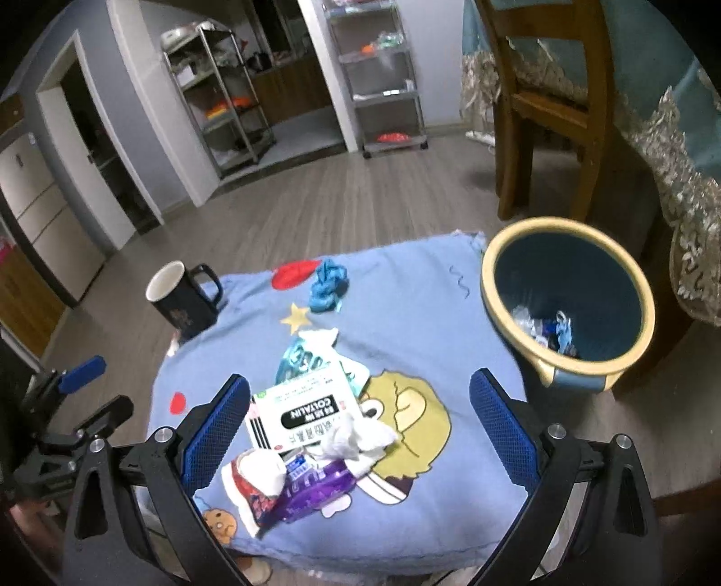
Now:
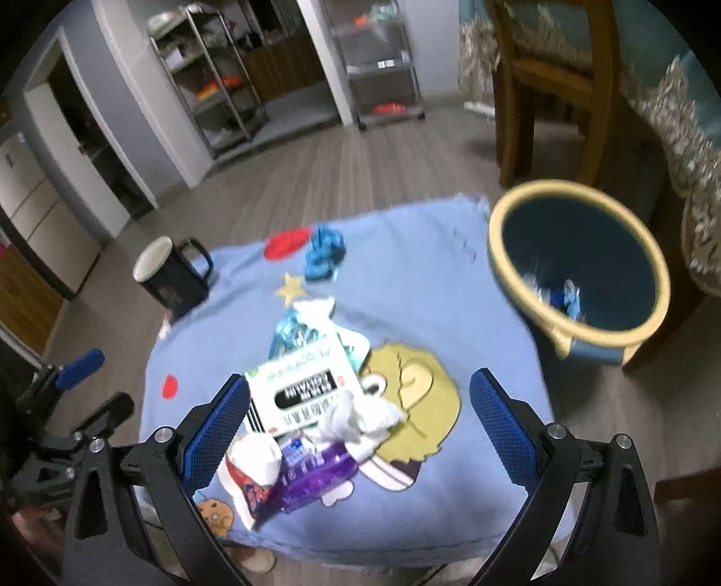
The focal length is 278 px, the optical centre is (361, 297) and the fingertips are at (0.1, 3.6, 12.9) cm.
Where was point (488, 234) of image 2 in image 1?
[482, 269]
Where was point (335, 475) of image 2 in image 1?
[335, 489]
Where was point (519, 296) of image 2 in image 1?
[508, 328]
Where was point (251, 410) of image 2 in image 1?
[257, 428]
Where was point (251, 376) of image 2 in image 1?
[259, 397]
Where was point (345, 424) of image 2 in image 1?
[345, 443]
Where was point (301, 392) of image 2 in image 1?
[306, 414]
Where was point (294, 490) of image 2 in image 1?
[297, 502]
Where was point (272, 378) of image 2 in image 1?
[279, 400]
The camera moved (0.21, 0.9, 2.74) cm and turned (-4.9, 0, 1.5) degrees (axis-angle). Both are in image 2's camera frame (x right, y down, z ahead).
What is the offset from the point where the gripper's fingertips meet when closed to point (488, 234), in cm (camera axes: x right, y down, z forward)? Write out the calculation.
Match in image 1: (482, 269)
Lens distortion: too large to triangulate
Depth by eye ~ 29.5 cm
Right of the camera ~ 14.8 cm
Down from the camera ~ -7.4 cm
Offset = (right, down, depth) - fingertips = (14.8, -7.4, 29.5) - (0.1, 3.6, 12.9) = (14.7, -11.0, 16.6) cm
Is that point where the fingertips would close? no
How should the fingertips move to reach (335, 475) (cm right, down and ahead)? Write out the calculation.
Match in image 1: (335, 489)
Lens distortion: too large to triangulate
Depth by eye ~ 19.6 cm
Right of the camera ~ -2.2 cm
Down from the camera ~ 14.8 cm
Offset = (right, down, depth) - fingertips = (-2.2, 14.8, 19.6) - (0.1, 3.6, 12.9) = (-2.3, 11.2, 6.7) cm
Is that point where the fingertips would close? no
